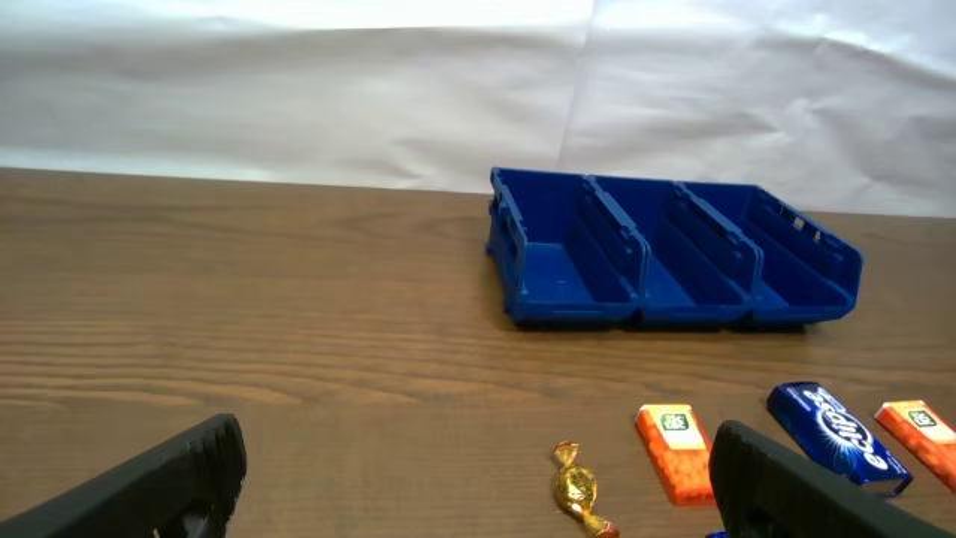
From the camera's view, which side of the blue-wrapped candy bar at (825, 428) faces away from the gold candy at (575, 484), right or left, so a sideways reach there won't hit the gold candy at (575, 484)?
Answer: right
If the wrist camera were rolled a full turn about its viewing axis before the shot, which side of the blue-wrapped candy bar would the gold candy at (575, 484) appear on, left or right?
Answer: left
